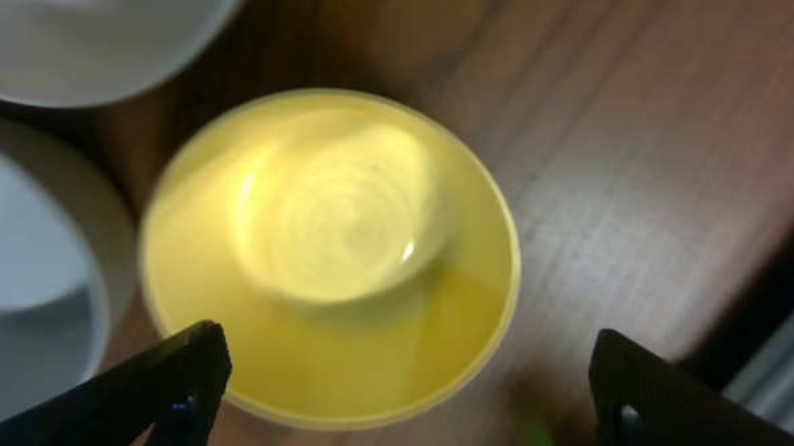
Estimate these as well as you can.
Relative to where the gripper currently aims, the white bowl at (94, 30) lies four inches to the left and three inches up.
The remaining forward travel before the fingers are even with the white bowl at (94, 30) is four inches.
